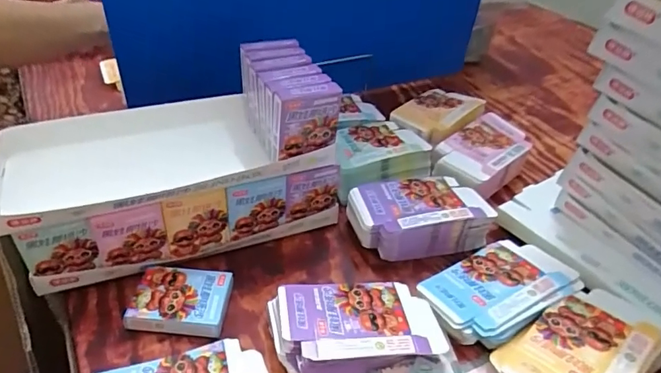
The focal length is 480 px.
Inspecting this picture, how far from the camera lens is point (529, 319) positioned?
464mm

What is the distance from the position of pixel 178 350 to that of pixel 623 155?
472mm

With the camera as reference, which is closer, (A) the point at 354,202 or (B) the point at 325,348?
(B) the point at 325,348

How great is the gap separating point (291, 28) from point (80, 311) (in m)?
0.473

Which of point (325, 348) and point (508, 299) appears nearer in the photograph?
point (325, 348)

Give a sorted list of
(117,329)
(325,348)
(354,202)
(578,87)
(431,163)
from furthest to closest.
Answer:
(578,87) > (431,163) > (354,202) > (117,329) > (325,348)

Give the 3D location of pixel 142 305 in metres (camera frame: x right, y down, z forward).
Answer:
(-0.184, 0.117, 0.469)

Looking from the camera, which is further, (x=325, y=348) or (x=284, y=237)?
(x=284, y=237)

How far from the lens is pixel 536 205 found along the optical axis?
592mm

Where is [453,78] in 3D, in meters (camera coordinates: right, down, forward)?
(0.238, -0.208, 0.928)

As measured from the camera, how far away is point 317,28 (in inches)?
27.59

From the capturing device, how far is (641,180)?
0.469 meters

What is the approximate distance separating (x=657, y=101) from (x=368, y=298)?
0.313 meters

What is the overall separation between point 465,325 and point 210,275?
10.17 inches

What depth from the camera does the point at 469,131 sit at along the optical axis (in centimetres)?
67.2

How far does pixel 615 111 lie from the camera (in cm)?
46.8

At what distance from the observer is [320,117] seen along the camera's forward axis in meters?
0.484

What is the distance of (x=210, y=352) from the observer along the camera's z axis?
1.466 feet

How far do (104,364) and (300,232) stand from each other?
0.805 feet

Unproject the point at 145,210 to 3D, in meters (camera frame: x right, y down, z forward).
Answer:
(-0.180, 0.023, 0.463)

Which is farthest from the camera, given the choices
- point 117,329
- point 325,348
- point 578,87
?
point 578,87

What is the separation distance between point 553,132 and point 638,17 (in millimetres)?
398

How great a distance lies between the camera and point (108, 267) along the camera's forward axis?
1.614 feet
